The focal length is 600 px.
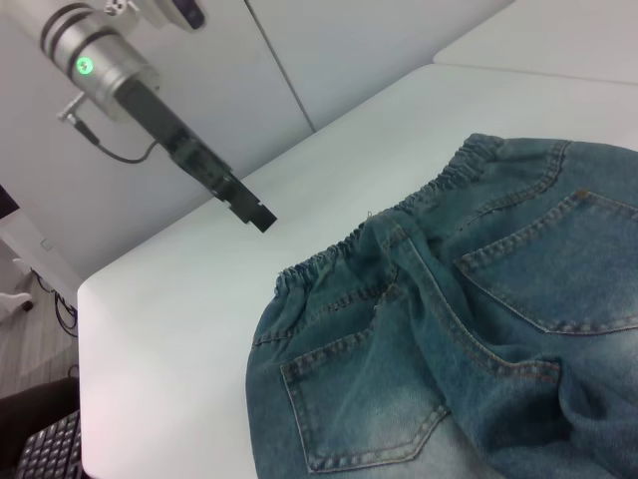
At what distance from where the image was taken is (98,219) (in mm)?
821

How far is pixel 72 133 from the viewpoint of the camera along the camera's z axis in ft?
2.478

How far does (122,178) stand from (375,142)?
0.340 metres

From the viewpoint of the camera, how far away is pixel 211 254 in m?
0.703

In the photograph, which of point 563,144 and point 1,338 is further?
point 1,338

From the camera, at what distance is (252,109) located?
0.833m

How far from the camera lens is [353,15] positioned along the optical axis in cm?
83.2

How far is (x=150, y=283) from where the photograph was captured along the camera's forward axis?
719mm

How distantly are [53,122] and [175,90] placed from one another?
0.498 ft

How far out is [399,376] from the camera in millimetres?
387

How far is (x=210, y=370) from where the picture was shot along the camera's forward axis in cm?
50.7

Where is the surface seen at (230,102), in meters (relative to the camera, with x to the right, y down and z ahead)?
(-0.128, -0.187, 0.815)

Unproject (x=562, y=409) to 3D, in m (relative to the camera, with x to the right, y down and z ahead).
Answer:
(0.117, 0.083, 0.300)

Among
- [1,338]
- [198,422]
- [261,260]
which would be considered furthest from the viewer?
[1,338]

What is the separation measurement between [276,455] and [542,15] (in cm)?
71.7

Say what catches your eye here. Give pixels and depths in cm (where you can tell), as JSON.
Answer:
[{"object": "keyboard", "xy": [45, 449]}, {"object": "shorts", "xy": [449, 329], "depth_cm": 37.1}]

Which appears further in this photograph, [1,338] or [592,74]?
[1,338]

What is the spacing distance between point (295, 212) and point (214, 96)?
0.727 feet
